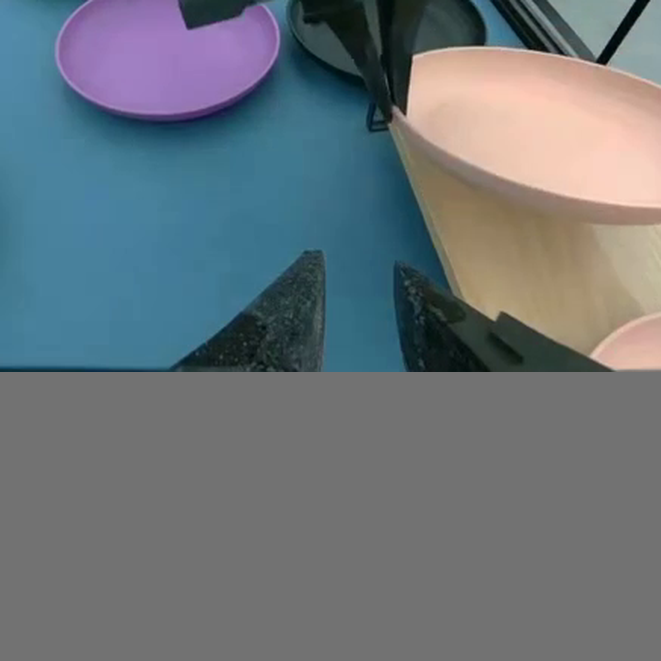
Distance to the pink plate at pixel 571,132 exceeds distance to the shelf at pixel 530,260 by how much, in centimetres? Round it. 5 cm
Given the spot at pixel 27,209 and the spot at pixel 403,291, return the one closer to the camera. The spot at pixel 403,291
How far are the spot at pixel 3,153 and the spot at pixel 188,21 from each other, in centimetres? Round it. 23 cm
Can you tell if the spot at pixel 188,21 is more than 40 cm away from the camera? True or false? False
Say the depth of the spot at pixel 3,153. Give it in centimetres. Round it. 35 cm
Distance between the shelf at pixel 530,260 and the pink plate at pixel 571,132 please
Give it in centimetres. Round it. 11 cm
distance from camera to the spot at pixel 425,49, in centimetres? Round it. 46 cm
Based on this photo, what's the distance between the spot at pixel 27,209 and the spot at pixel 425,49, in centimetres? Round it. 36 cm
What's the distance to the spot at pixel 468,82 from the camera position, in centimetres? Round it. 36 cm
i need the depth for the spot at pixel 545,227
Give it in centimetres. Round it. 32 cm
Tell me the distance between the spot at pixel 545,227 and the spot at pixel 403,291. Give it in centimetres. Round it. 26 cm
